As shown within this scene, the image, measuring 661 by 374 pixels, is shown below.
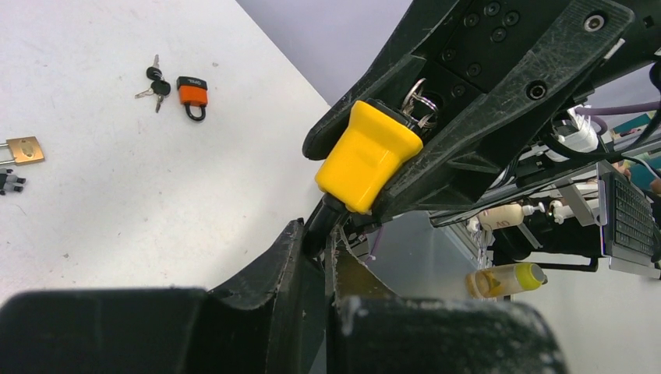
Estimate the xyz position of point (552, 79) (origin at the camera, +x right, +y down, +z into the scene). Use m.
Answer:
(0.086, -0.043, 0.128)

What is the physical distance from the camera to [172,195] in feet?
1.59

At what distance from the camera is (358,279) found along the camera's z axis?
0.277ft

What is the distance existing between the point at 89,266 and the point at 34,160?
13.8 cm

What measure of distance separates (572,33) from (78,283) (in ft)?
1.59

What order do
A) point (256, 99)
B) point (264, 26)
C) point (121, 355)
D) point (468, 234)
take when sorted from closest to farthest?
point (121, 355)
point (256, 99)
point (264, 26)
point (468, 234)

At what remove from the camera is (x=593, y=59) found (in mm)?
125

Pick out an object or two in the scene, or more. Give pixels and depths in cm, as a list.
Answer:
- orange padlock (192, 92): 54.3 cm
- brass padlock (23, 149): 38.3 cm

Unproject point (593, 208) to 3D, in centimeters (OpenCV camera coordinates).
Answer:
(54.4, 3.5, 68.5)

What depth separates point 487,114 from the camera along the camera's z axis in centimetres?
13.0

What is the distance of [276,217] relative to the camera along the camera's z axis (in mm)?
585

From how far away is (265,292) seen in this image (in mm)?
74

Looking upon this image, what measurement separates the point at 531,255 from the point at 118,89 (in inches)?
73.61

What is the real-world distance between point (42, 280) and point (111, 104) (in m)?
0.25

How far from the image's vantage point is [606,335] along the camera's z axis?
1.94m

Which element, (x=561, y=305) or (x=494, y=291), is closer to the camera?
(x=494, y=291)

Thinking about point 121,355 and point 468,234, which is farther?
point 468,234

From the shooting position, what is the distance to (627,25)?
0.396 ft
